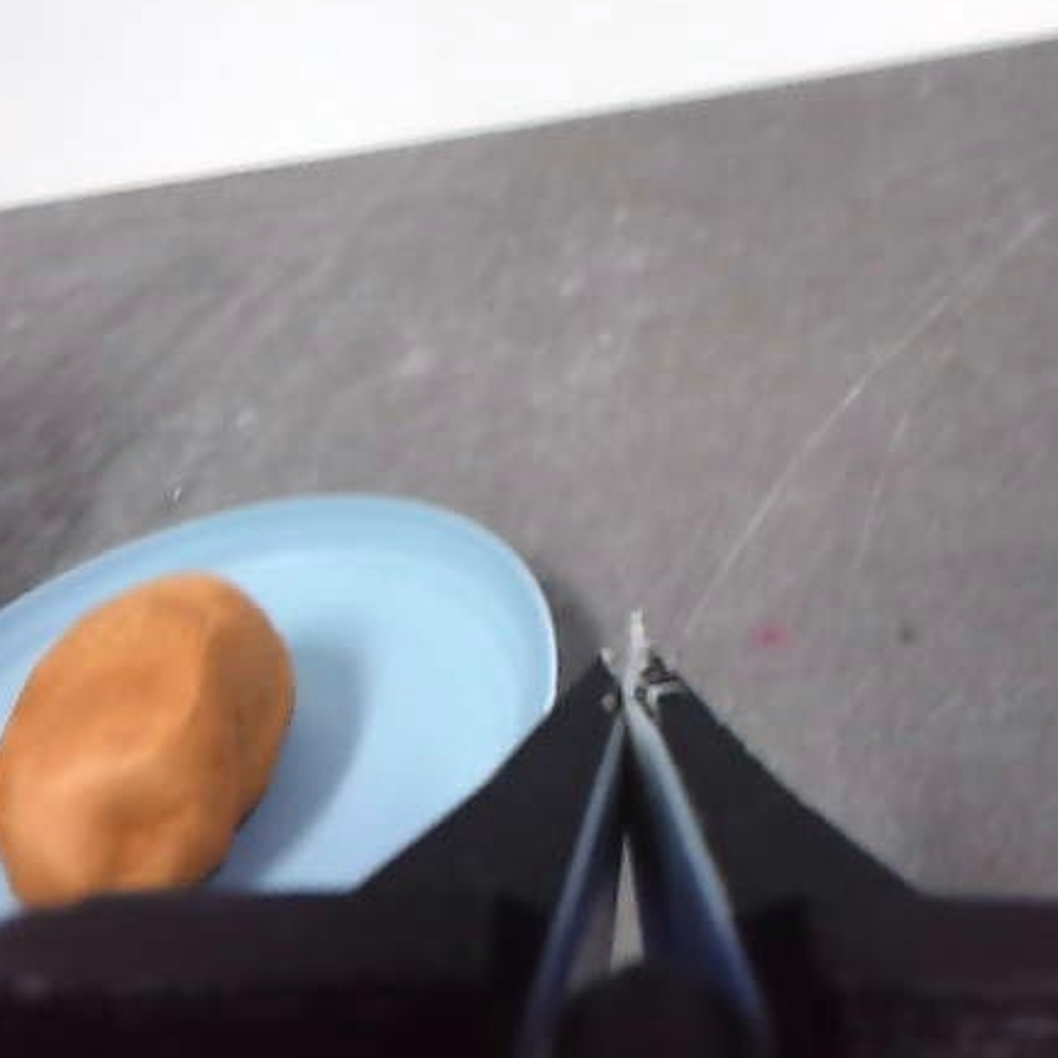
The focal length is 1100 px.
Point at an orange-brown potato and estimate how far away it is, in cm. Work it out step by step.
Pixel: (140, 741)
Opposite edges: (22, 690), (252, 805)
Apparent size = √((252 - 22)² + (805 - 690)²) = 257 px
True size ≈ 5.8 cm
Distance = focal length × true size / apparent size = 1100 × 5.8 / 257 = 24.8 cm
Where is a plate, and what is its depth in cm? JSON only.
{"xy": [411, 619], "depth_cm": 33.3}
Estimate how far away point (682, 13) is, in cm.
72.5
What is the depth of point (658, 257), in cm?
54.0
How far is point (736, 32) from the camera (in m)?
0.729
